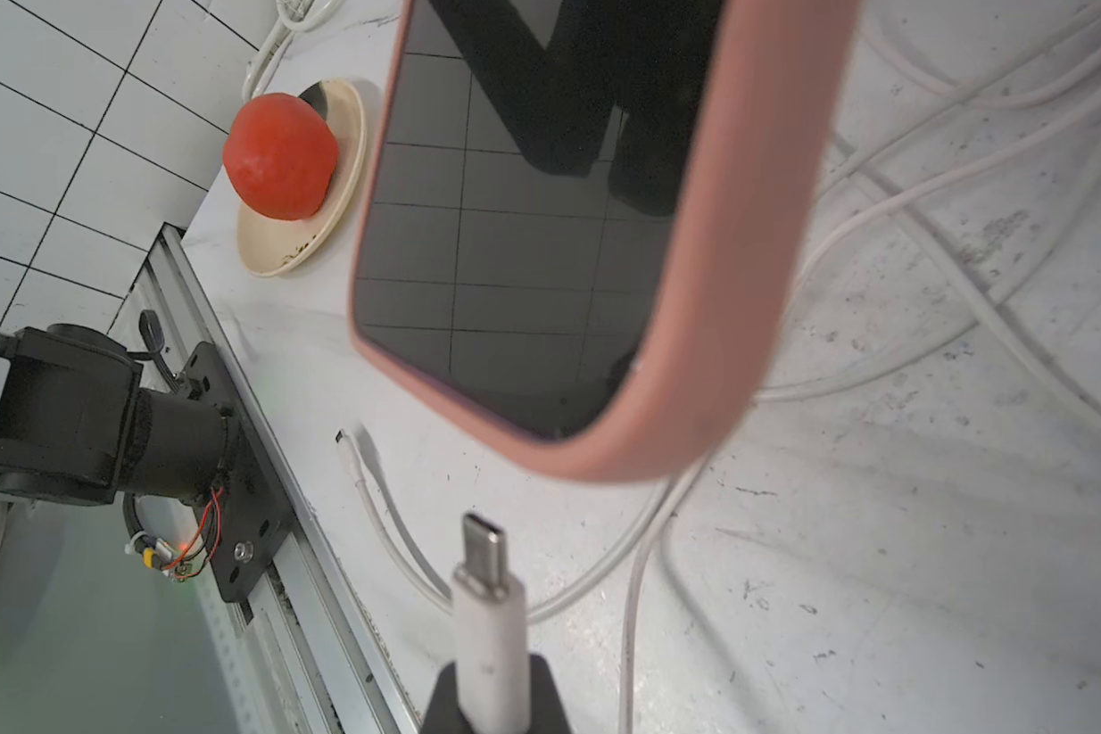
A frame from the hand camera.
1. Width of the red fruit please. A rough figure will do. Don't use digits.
seven centimetres
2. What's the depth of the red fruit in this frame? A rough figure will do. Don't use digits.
forty centimetres
